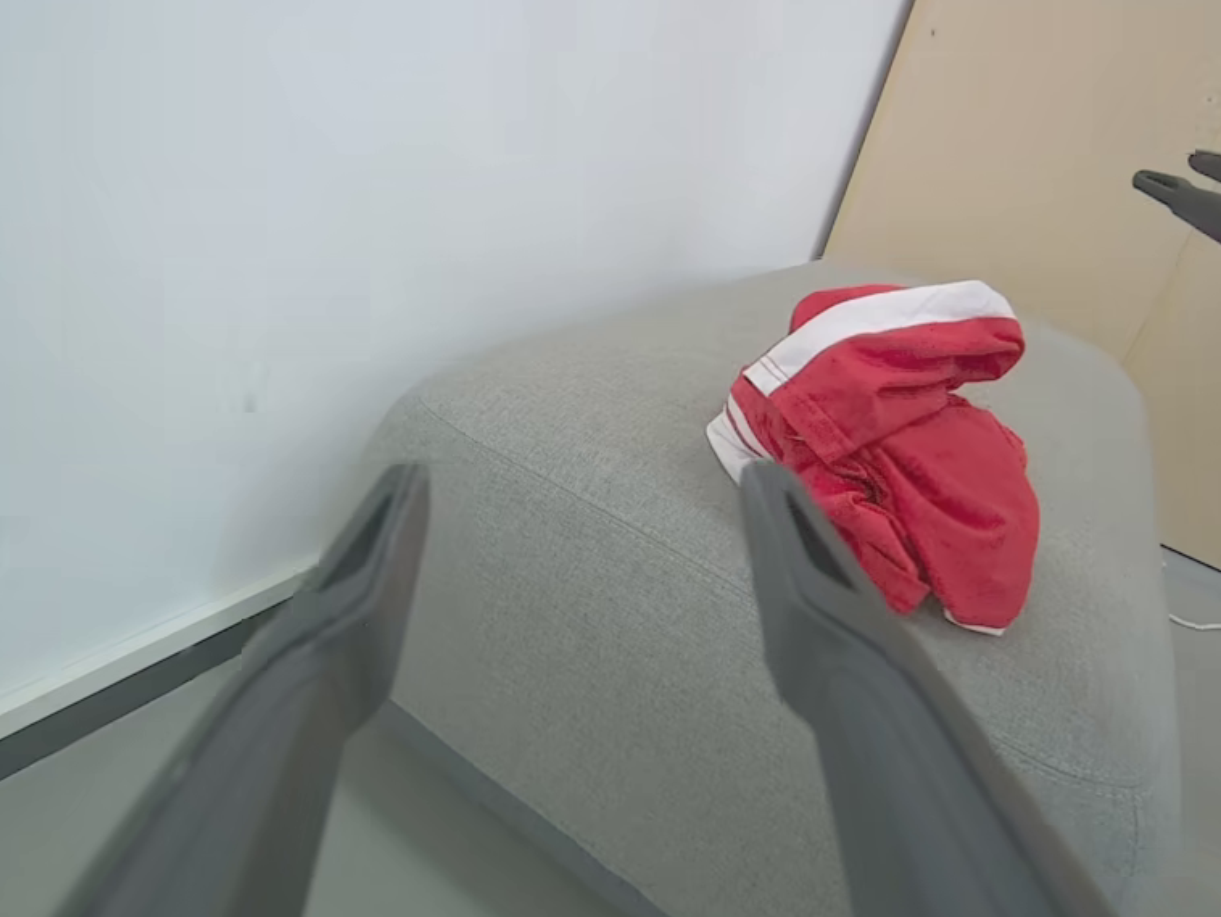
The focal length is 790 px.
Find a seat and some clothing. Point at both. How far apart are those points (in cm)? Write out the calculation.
Seat: pixel (591, 556), depth ≈ 46.7 cm
Clothing: pixel (899, 440), depth ≈ 43.1 cm
Gap in the image plane ≈ 18.2 cm
Depth gap = 46.7 − 43.1 = 3.6 cm
Total distance = √(gap in the image plane² + depth gap²) = √(18.2² + 3.6²) = 18.6 cm
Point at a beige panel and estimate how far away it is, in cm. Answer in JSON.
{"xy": [1158, 39], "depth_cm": 115.7}
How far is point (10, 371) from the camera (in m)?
0.439
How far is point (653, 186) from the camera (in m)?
0.937
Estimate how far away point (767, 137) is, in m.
1.151
